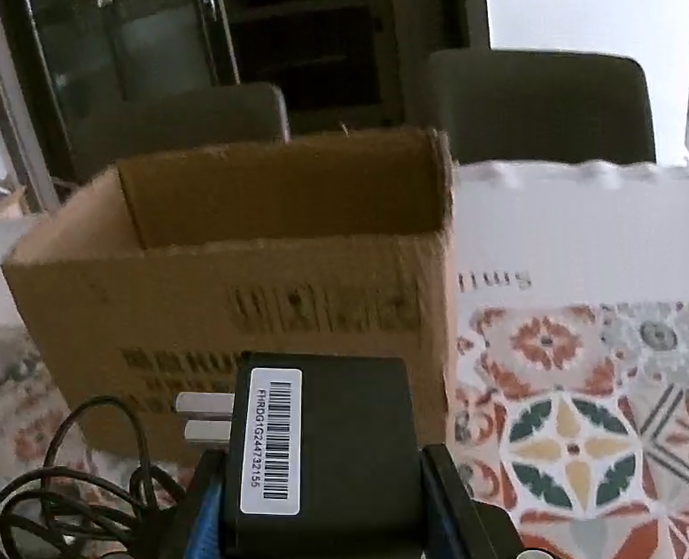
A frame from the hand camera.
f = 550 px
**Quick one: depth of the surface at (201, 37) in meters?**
1.482 m.

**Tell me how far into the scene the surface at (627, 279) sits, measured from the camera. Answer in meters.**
0.424 m.

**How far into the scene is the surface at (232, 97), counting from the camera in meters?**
0.727 m.

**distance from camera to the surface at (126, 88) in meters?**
1.599 m.

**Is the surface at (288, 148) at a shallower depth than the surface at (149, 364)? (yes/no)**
No.

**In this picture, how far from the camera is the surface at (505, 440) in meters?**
0.305 m.

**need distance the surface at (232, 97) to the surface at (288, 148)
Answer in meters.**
0.439 m.

